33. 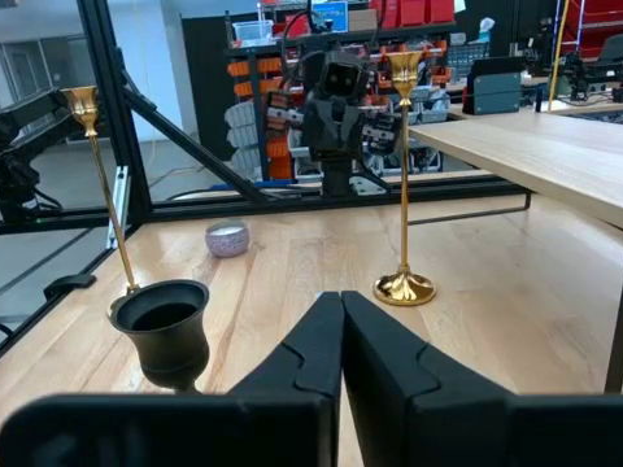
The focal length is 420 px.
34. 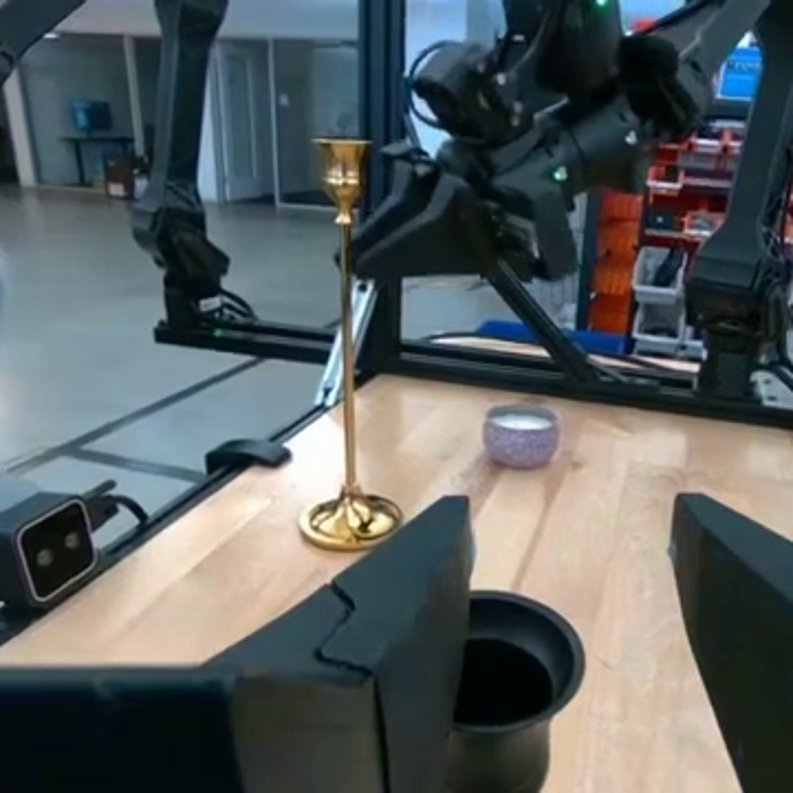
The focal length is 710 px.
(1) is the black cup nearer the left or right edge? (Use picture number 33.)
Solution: left
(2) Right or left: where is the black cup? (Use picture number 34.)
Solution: right
